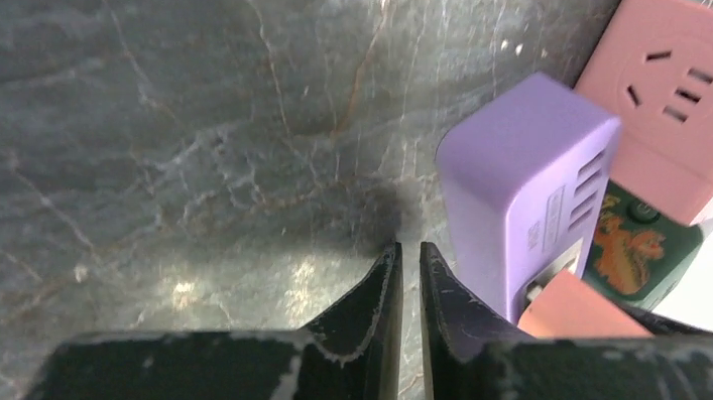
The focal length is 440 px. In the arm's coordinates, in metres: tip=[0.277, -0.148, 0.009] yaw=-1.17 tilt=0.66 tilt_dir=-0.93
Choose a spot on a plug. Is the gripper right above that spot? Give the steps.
Plug: pixel (525, 154)
Going straight down, the gripper lands at: (402, 242)
Offset right in the picture ≈ 0.024 m
Offset up in the picture ≈ 0.042 m
Picture right, in the arm's axes = (cos(yaw), sin(yaw)) = (cos(-1.17), sin(-1.17)) = (0.390, -0.921)
Picture up, in the arm's axes = (-sin(yaw), cos(yaw)) = (0.921, 0.390)
Move = offset right × picture right + offset up × picture up = 0.024 × (0.390, -0.921) + 0.042 × (0.921, 0.390) = (0.048, -0.006) m
Target = tip + move = (0.277, -0.148) + (0.048, -0.006) = (0.325, -0.154) m
Length of the move = √(0.048² + (-0.006)²) = 0.048 m
Lined up (within 0.02 m)? 0.048 ≥ 0.02, so no
